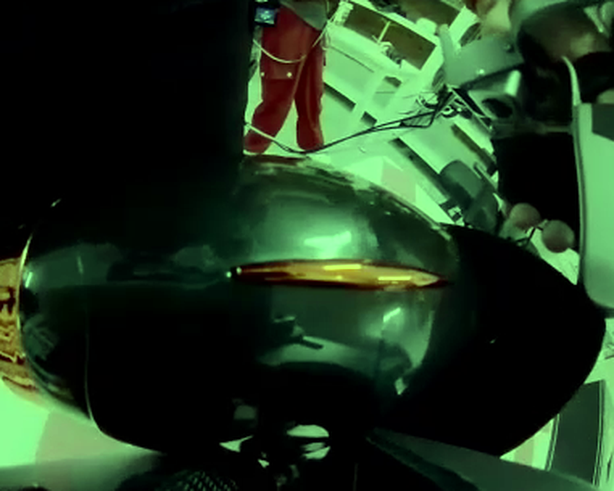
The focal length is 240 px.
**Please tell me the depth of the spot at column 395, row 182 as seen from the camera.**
about 0.39 metres

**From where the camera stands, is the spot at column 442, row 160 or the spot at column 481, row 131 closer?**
the spot at column 481, row 131

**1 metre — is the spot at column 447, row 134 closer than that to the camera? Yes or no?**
no

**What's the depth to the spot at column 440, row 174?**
about 1.46 metres

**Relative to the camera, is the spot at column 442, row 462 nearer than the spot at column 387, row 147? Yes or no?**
yes

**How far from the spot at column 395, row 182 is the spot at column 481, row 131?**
about 2.18 metres

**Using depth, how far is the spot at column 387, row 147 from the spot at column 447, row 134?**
about 0.61 metres

